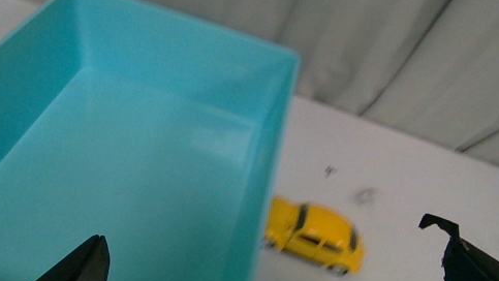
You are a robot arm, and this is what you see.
Input: How big is the sideways gap from the hand to the teal box at 107,187, and which way? Tell me briefly.
Output: Looks like 0.120 m to the left.
Input: Ignoring left-right and up-down, how far ahead of the fingers along the gripper's pointing direction is the teal box at 107,187? Tell me briefly.
Output: Something like 0.230 m.
